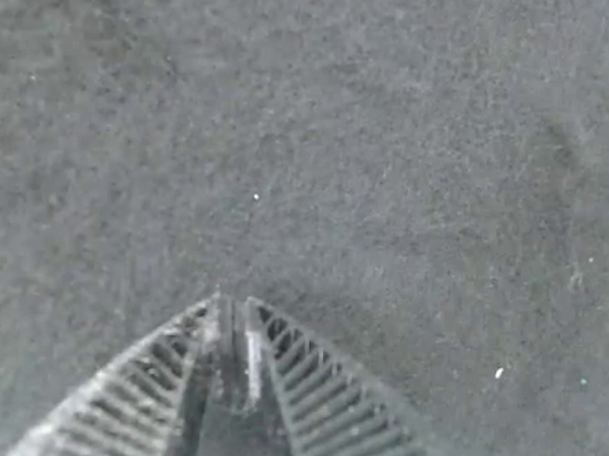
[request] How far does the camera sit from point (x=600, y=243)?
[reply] Roughly 15.6 cm.
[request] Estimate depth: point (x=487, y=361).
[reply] Roughly 14.7 cm.
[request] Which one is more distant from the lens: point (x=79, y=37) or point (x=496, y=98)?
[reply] Point (x=496, y=98).
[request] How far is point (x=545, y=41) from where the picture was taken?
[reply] Roughly 15.7 cm.
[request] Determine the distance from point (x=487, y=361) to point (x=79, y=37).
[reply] Roughly 11.6 cm.
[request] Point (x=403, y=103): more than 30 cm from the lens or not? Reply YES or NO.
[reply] NO.
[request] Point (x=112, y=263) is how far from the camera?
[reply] Roughly 12.9 cm.
